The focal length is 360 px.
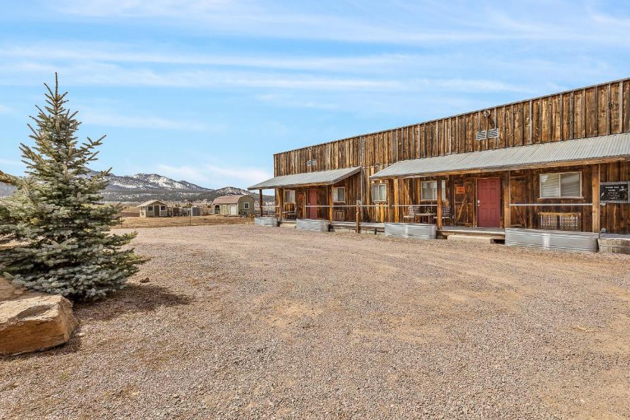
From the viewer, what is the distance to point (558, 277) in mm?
7740

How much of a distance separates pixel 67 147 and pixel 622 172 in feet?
52.3

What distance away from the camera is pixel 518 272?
8387 millimetres

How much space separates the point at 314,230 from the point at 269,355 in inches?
645

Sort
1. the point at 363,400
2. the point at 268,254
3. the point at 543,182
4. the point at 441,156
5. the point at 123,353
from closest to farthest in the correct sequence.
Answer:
the point at 363,400
the point at 123,353
the point at 268,254
the point at 543,182
the point at 441,156

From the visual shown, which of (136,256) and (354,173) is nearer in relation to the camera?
(136,256)

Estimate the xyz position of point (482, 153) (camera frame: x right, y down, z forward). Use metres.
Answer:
(7.49, -2.54, 15.74)

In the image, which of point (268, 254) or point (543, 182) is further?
point (543, 182)

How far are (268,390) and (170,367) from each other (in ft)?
4.05

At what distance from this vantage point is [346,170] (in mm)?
22035

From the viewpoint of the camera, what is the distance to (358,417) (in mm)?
3057

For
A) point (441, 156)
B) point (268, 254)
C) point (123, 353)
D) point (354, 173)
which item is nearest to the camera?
point (123, 353)

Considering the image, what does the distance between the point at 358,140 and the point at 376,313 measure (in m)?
17.3

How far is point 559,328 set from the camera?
4.91m

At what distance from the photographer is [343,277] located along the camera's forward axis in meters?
8.09

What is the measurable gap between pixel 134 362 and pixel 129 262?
322cm

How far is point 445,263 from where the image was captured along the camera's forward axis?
9603 mm

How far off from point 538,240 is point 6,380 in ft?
44.7

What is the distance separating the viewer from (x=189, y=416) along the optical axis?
313 cm

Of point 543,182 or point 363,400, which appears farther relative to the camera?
point 543,182

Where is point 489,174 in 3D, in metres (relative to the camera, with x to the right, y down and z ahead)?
(7.61, -1.55, 15.30)

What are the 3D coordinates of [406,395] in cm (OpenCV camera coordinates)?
(86, 175, 337)

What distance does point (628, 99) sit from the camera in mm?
12177
